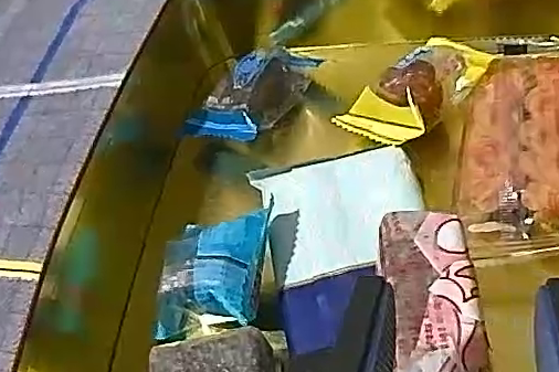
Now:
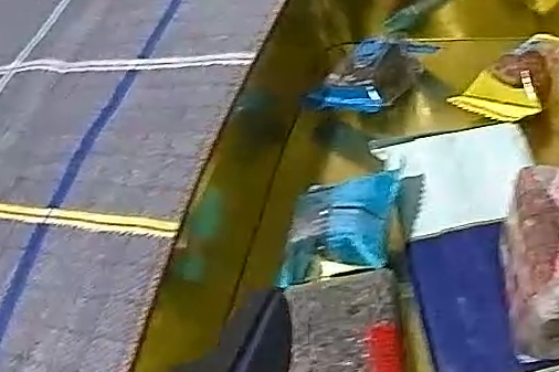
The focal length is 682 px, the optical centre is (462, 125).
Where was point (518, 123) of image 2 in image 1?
[403, 146]
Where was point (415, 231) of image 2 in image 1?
[288, 277]
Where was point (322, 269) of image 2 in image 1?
[197, 321]
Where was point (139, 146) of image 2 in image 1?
[29, 181]
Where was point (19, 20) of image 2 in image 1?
out of view
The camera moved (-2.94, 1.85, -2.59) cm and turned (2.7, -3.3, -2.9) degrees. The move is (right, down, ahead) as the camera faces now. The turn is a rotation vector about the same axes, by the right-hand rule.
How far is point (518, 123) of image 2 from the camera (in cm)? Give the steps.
Same point in image 1: (403, 146)
Lens distortion: small
Without the rotation = (403, 146) rotated by (-2.7, 3.3, 2.9) degrees = (441, 176)
Parallax in x = 441 − 518 = -77 px
Pixels from centre = 441 − 462 = -21 px
Depth = (focal length × move right − pixels from centre × move ahead) / parallax = (682 × (-2.94) − (-21) × (-2.59)) / (-77) = (-2005.08 − 54.39) / (-77) = -2059.47 / (-77) = 26.7 cm
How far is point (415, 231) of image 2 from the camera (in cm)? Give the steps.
Same point in image 1: (288, 277)
Lens distortion: too large to triangulate
Estimated depth ≈ 23.2 cm
